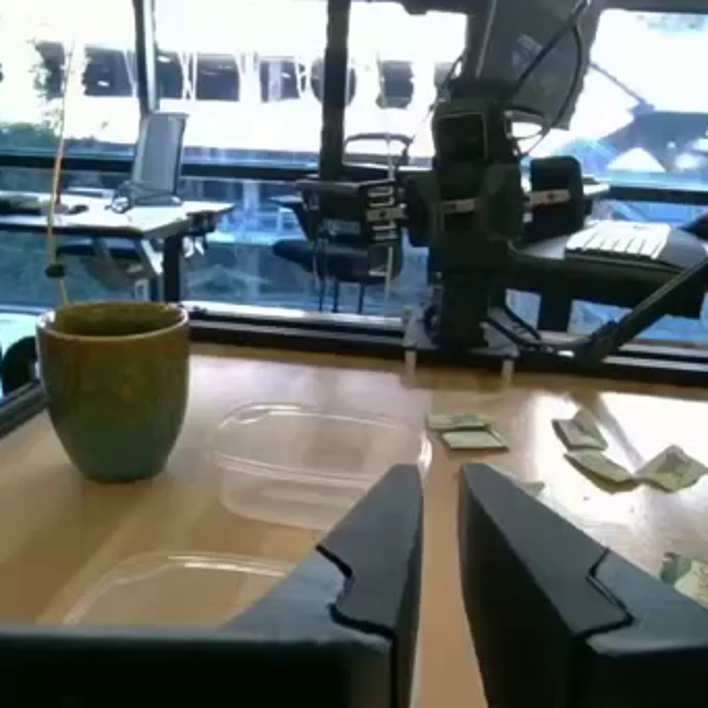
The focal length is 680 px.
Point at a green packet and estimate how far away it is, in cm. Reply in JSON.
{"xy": [704, 580], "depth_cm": 40.0}
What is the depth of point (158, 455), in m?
0.480
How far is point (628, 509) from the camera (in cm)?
47.4
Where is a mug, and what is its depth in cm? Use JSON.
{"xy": [113, 343], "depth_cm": 42.5}
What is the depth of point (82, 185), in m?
3.276
